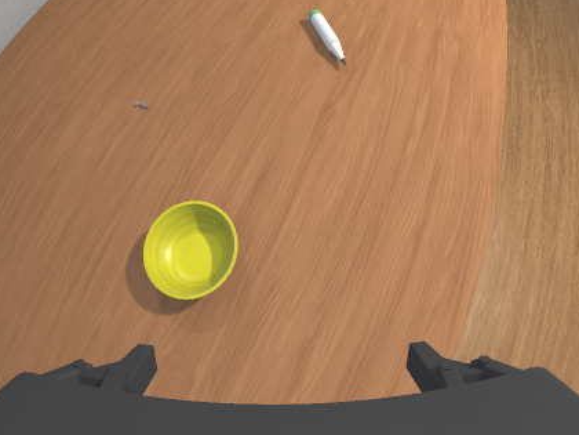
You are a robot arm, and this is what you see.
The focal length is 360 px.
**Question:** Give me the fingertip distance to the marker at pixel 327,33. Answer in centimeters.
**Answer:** 39.5 centimetres.

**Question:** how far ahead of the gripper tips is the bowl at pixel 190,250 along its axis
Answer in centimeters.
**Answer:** 20.7 centimetres.

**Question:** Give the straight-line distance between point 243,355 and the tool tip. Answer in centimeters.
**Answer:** 18.2 centimetres.

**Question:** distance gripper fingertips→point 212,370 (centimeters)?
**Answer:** 19.3 centimetres.

